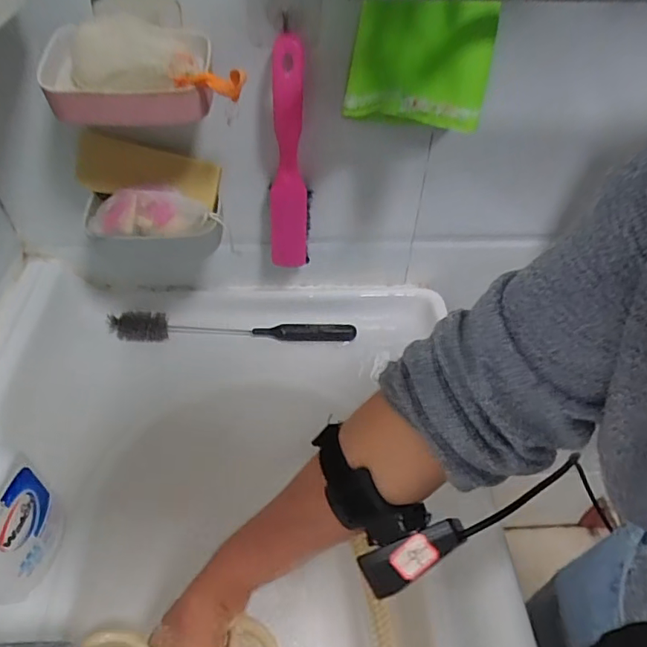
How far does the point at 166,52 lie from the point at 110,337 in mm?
349

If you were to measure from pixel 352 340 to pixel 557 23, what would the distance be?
37.4cm

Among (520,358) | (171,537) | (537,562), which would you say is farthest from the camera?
(537,562)

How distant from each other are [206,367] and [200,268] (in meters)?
0.119

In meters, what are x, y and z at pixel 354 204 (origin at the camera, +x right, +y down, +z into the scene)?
(0.034, -0.132, 0.580)

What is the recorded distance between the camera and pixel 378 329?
2.083 ft

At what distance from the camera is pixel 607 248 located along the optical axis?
228 mm

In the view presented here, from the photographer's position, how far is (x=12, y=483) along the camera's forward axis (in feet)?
1.272

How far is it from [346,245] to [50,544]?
422 mm

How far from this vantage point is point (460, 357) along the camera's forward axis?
29.3 cm

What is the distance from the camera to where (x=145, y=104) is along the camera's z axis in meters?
0.393

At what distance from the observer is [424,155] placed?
541 mm

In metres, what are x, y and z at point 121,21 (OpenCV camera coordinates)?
(-0.146, -0.218, 0.376)

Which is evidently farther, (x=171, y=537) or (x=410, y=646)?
(x=171, y=537)

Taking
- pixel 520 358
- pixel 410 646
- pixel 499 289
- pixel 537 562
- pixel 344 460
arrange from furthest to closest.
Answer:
pixel 537 562 > pixel 410 646 > pixel 344 460 > pixel 499 289 > pixel 520 358

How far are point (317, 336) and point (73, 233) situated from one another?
0.301 m

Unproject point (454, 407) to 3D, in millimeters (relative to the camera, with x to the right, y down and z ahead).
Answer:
(74, 47, 293)

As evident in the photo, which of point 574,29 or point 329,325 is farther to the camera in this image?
point 329,325

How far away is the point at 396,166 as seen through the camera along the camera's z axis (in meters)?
0.551

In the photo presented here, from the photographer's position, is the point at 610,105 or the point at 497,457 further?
the point at 610,105

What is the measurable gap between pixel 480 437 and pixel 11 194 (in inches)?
20.56

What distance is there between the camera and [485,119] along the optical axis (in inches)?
19.04

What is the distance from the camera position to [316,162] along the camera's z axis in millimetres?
531
